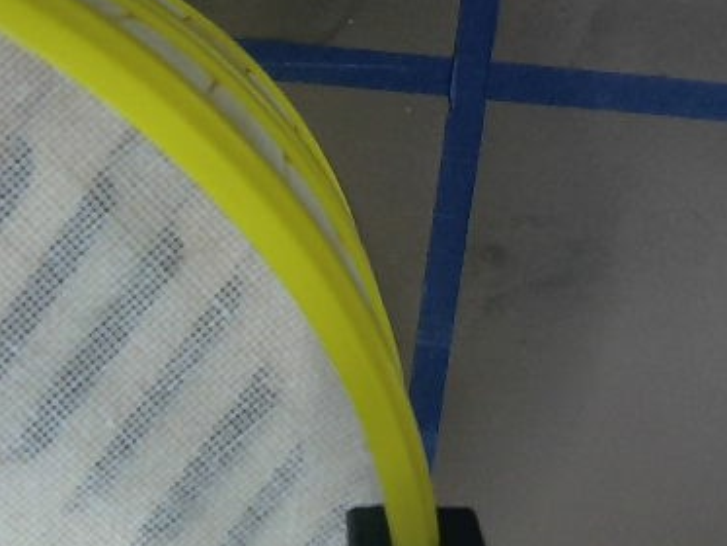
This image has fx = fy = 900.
(1) From the camera, how far is point 700,158 in inches?
Solution: 9.5
(2) how far is it point 453,359 to point 190,457
I need it in inches.
Solution: 4.3
(3) From where this photo was taken, how far away is point 12,455 in inches?
Solution: 6.3
(4) Point 225,160 and point 88,435: which is further from the camera?
Solution: point 88,435
(5) Compute the depth of point 593,141 in camera coordinates. I need it in inches.
Solution: 9.3
(6) Is point 453,359 more remote from the camera than point 190,457? Answer yes or no.
Solution: yes
